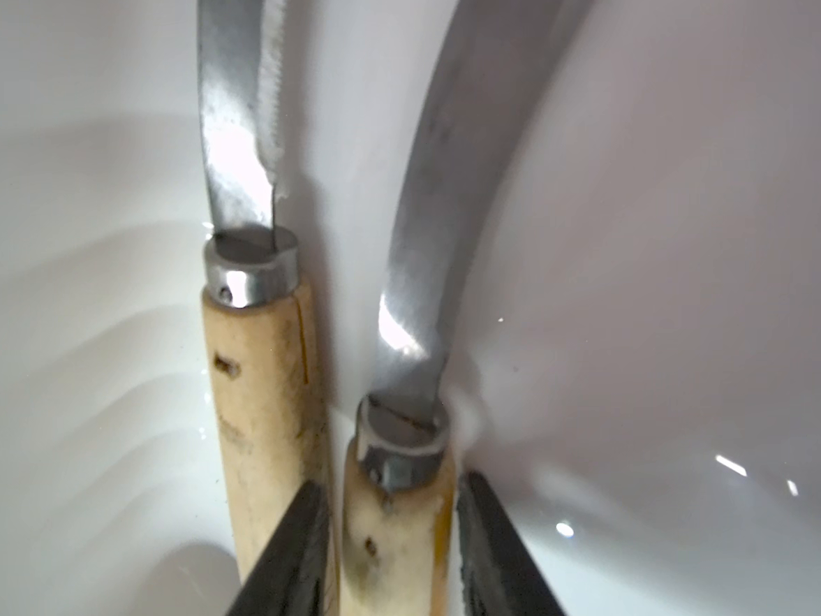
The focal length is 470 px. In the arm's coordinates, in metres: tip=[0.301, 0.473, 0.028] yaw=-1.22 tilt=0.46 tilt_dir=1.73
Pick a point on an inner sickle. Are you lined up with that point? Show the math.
Inner sickle: pixel (392, 561)
Spot straight below the gripper: (397, 509)
Gap right in the picture ≈ 0.004 m
Gap up in the picture ≈ 0.003 m
Picture right, in the arm's axes = (cos(yaw), sin(yaw)) = (cos(-1.22), sin(-1.22)) = (0.344, -0.939)
Picture up, in the arm's axes = (-sin(yaw), cos(yaw)) = (0.939, 0.344)
Move = gap right × picture right + gap up × picture up = 0.004 × (0.344, -0.939) + 0.003 × (0.939, 0.344) = (0.004, -0.003) m
New position = tip + move = (0.301, 0.473) + (0.004, -0.003) = (0.305, 0.470) m
Length of the move = √(0.004² + (-0.003)²) = 0.005 m
Lined up (within 0.02 m)? 0.005 < 0.02, so yes
